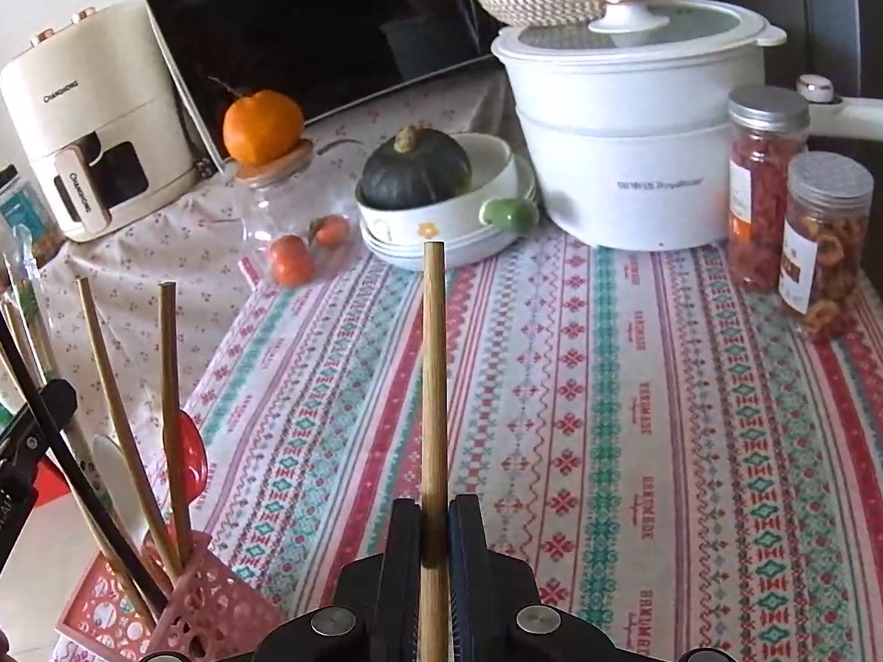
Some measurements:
The dark green squash is roughly 9.8 centimeters across.
The estimated depth of the dark green squash from the camera is 46.1 centimeters.
A straight line from the white pot seen at column 615, row 192 to the dark green squash seen at column 422, row 168 would be 16.9 centimeters long.
